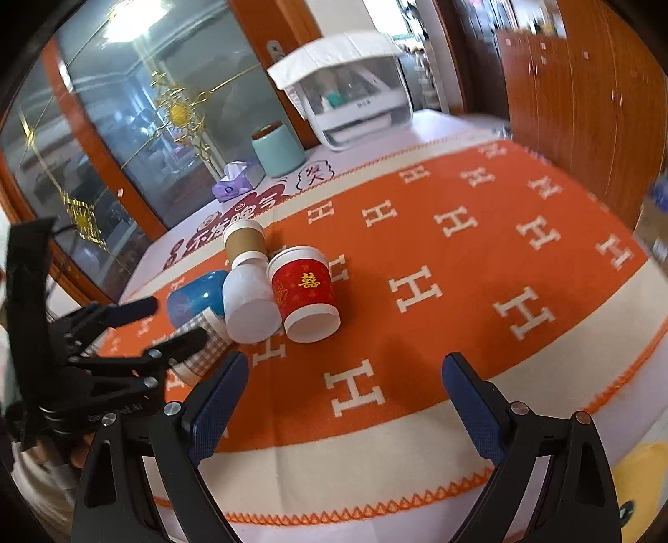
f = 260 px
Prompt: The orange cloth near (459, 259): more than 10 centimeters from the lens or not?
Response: Yep.

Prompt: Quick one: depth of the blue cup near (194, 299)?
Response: 30.5 centimeters.

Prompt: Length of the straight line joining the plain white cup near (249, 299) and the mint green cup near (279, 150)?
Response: 47.7 centimeters.

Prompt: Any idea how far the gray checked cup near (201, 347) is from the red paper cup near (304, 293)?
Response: 10.6 centimeters.

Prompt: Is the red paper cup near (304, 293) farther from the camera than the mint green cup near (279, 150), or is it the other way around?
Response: The mint green cup.

